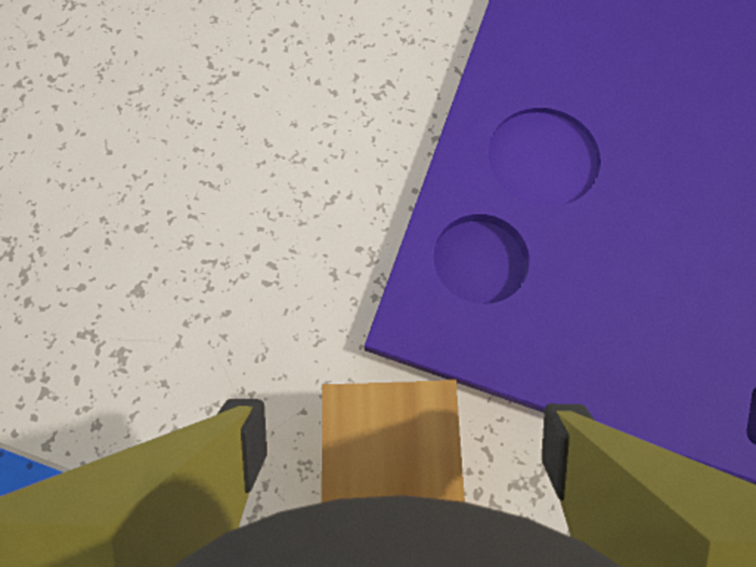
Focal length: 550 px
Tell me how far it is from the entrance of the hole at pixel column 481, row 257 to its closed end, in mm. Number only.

7

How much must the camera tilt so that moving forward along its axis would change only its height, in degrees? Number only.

18

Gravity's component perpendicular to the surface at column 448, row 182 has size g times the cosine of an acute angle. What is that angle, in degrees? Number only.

0

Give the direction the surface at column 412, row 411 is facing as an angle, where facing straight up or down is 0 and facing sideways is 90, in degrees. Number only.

0

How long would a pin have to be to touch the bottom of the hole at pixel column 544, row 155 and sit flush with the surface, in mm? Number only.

3

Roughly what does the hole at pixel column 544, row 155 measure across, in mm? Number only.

41

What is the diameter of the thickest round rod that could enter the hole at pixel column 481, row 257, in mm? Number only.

33

